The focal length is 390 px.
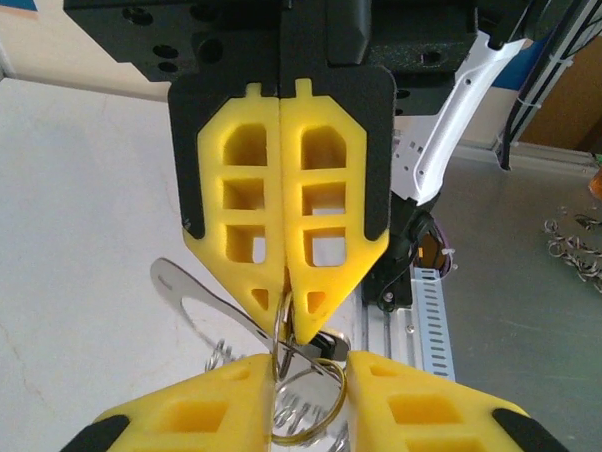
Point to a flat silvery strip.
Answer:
(178, 284)

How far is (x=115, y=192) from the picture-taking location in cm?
61.8

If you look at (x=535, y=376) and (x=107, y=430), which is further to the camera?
(x=535, y=376)

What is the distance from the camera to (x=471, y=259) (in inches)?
24.15

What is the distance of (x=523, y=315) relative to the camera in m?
0.558

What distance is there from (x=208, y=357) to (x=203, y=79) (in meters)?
0.436

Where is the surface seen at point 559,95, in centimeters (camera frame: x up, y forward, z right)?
(29.7, 88.2, 58.9)

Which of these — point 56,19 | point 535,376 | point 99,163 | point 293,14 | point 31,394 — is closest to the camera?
point 293,14

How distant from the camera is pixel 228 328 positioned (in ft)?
1.632

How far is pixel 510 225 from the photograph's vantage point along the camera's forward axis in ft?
2.196

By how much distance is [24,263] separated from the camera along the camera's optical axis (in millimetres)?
523

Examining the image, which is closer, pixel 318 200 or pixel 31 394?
pixel 318 200

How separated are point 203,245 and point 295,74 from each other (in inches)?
1.83

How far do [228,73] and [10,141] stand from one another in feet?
2.473

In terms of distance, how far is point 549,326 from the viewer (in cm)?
55.1

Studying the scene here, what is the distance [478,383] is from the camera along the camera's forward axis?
48.9 centimetres

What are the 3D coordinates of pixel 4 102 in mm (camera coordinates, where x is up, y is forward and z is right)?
(230, 726, -551)

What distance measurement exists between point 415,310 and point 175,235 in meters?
0.361
